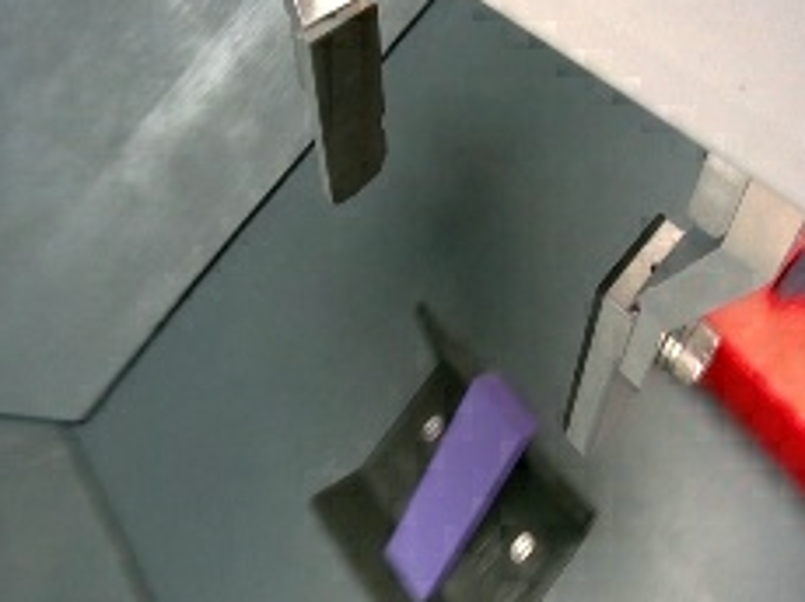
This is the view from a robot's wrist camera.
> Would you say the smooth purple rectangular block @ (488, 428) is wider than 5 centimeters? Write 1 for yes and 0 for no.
0
